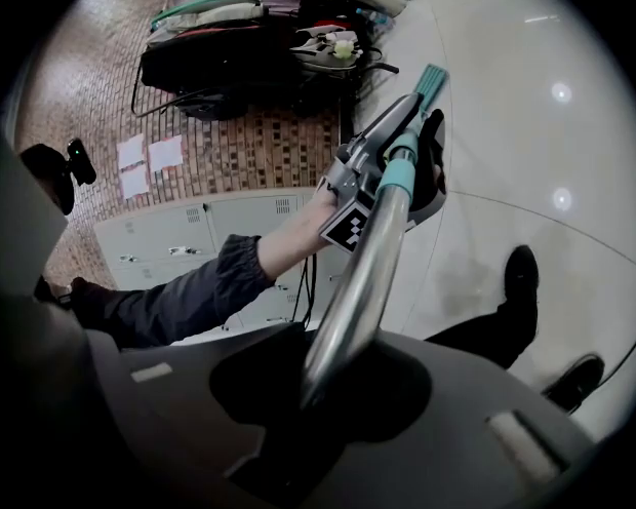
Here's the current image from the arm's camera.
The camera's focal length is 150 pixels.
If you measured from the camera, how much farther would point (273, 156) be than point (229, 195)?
~0.289 m
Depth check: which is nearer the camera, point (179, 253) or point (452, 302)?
point (452, 302)
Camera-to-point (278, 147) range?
~0.873 m
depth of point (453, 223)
~0.438 m
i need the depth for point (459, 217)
~0.415 m
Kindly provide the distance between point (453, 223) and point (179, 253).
~1.208 m
